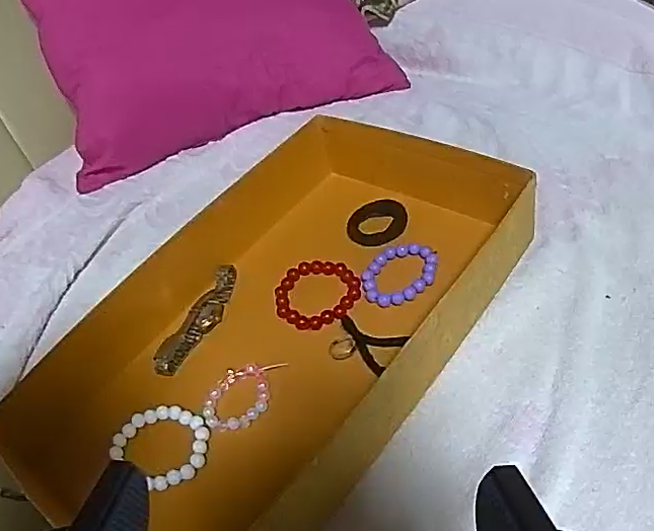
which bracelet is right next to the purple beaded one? The red beaded bracelet is right next to it.
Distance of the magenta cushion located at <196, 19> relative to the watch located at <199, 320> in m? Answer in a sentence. The distance of the watch located at <199, 320> from the magenta cushion located at <196, 19> is about 0.366 metres.
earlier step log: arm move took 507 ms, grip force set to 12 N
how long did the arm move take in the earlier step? 507 ms
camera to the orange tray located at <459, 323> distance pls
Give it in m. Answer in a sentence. Seen from the camera, the orange tray located at <459, 323> lies at a depth of 0.382 metres.
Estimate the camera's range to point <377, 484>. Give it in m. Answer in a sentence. Point <377, 484> appears at a camera distance of 0.339 metres.
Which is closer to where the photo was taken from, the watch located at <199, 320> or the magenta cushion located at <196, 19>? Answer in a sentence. In the depth comparison of the watch located at <199, 320> and the magenta cushion located at <196, 19>, the closer one is the watch.
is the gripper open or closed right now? The gripper is open.
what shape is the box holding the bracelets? It's a rectangular open box.
